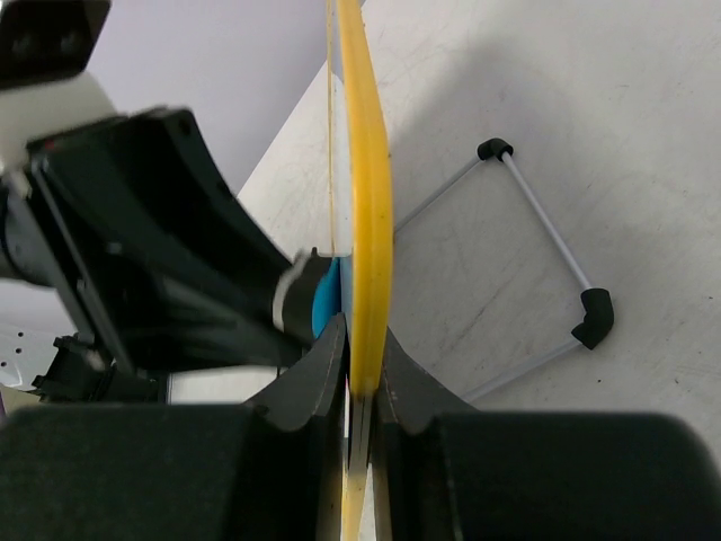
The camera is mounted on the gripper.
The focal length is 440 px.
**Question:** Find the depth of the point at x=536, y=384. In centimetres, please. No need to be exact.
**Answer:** about 19 cm

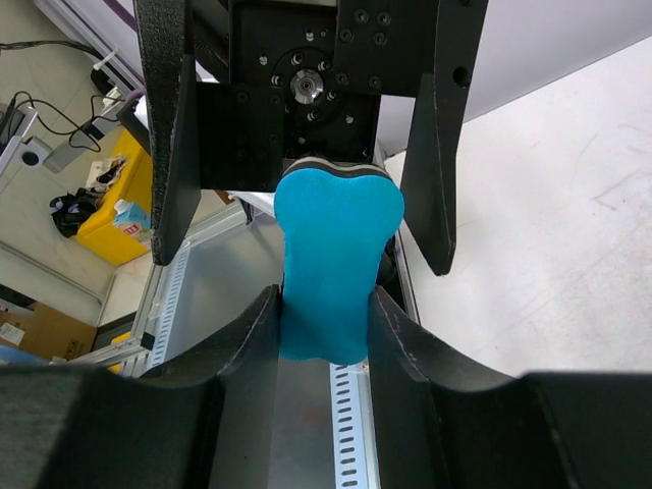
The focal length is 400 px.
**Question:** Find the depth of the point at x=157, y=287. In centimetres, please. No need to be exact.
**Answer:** about 87 cm

